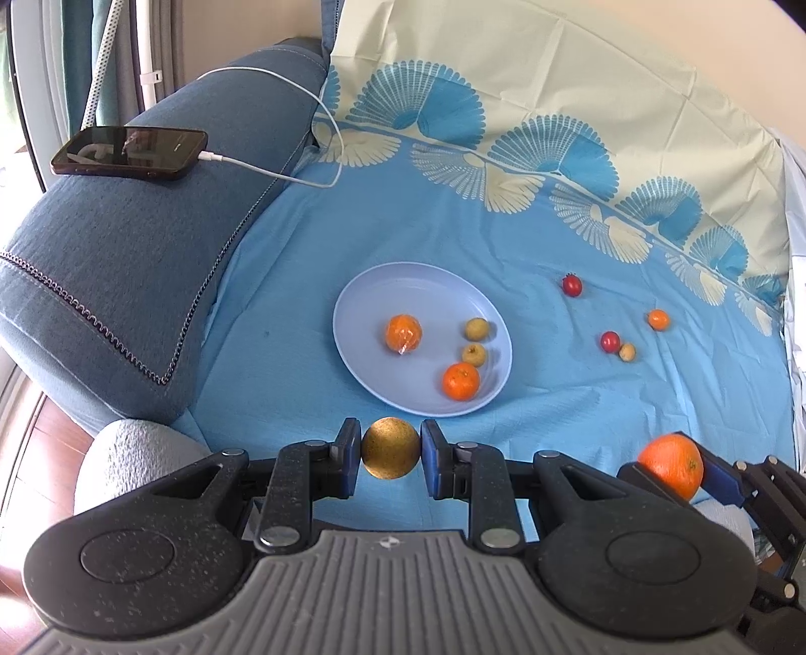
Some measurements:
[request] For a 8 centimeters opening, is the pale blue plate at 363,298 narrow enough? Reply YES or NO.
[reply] NO
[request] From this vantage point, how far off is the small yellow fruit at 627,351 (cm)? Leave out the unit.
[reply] 45.1
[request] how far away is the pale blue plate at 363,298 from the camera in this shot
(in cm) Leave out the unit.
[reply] 40.8
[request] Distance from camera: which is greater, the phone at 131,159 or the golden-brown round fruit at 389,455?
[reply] phone
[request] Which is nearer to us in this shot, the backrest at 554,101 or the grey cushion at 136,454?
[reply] grey cushion
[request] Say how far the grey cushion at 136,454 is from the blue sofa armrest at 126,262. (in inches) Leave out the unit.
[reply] 5.6
